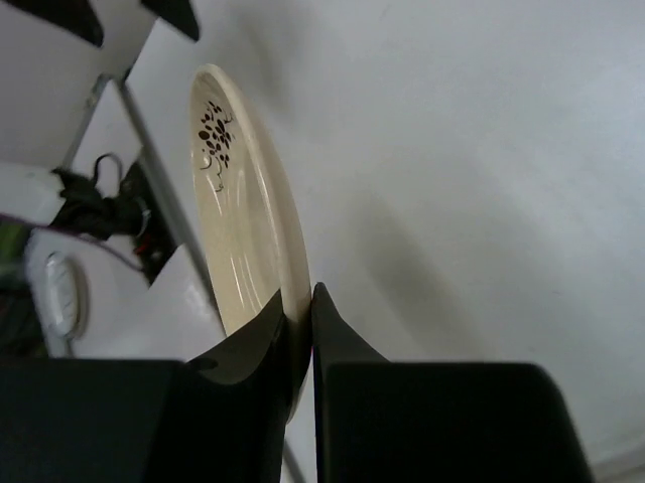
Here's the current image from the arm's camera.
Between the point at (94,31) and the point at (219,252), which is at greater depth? The point at (94,31)
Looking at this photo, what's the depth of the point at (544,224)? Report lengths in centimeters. 30.1 cm
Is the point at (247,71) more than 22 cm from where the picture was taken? Yes
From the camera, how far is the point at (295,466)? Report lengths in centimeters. 45.8 cm
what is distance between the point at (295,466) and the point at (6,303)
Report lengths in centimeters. 270.4 cm
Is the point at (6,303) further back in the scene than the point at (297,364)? Yes
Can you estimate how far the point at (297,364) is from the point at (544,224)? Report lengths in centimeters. 26.3 cm
